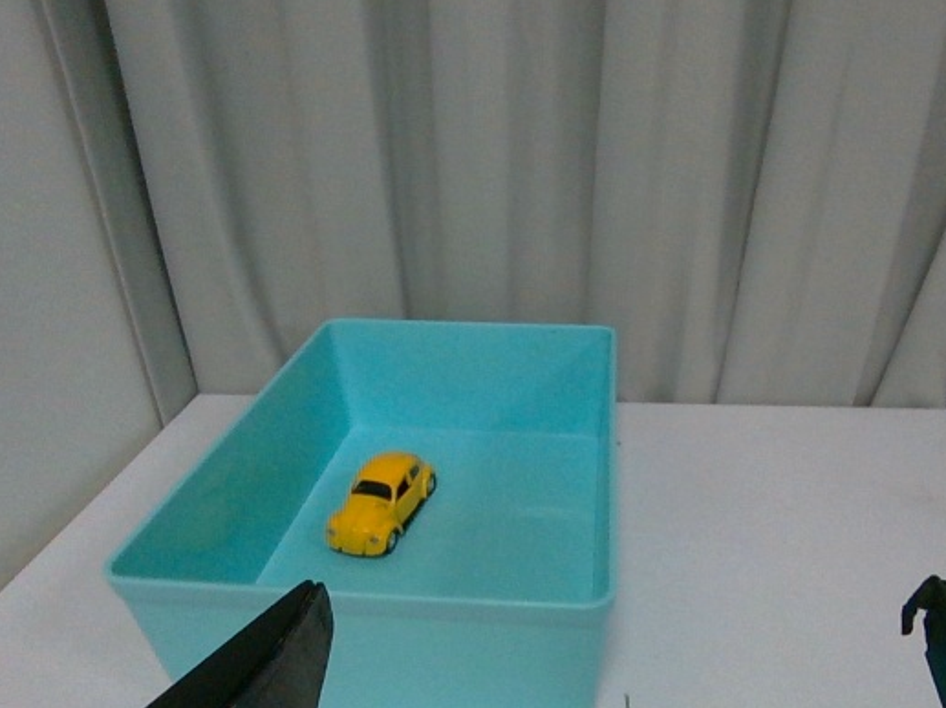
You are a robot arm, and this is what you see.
Can I get the width of the toy located at (392, 487)? Reply in plain English.
It measures about 4.5 cm.

Longest visible extent of the toy located at (392, 487)? Reply in plain English.
Best guess, 8.7 cm.

The turquoise bin or the toy located at (392, 487): which one is farther away from the camera? Reply in plain English.
The turquoise bin, it's more distant.

